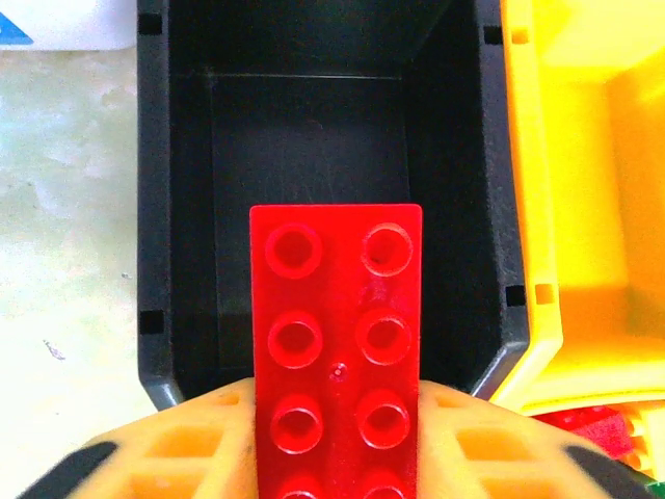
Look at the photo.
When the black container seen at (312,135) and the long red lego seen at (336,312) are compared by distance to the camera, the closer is the long red lego.
